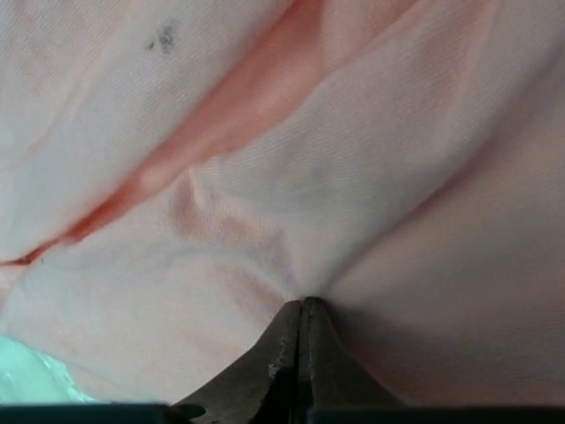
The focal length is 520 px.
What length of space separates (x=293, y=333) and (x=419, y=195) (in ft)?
0.135

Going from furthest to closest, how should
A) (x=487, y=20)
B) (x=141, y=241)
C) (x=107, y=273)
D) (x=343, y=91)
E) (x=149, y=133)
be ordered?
1. (x=107, y=273)
2. (x=141, y=241)
3. (x=149, y=133)
4. (x=343, y=91)
5. (x=487, y=20)

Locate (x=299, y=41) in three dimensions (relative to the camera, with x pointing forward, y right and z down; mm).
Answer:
(121, 4, -39)

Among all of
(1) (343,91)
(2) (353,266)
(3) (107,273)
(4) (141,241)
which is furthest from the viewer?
(3) (107,273)

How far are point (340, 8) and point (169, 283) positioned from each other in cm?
11.4

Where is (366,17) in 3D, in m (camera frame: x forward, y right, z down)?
(0.107, 0.017, -0.039)

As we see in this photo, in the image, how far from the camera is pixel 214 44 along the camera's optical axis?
5.03 inches

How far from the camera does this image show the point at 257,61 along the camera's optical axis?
130mm

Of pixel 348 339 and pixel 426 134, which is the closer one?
pixel 426 134

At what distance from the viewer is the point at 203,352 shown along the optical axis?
0.190 metres

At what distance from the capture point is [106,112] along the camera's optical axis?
0.163m

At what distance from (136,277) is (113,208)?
2.6 cm

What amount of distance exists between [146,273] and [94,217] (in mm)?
33

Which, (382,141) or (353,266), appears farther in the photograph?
(353,266)

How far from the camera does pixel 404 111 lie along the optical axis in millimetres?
104

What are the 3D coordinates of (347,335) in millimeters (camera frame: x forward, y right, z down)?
(143, 18, 34)

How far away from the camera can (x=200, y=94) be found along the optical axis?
14.0 centimetres

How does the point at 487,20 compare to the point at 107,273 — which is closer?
the point at 487,20

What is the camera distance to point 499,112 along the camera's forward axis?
0.094 m

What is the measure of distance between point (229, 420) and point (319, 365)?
0.029 metres

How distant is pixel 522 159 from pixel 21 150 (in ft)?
0.626

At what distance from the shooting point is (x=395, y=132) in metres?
0.106

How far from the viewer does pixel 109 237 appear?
0.627 ft
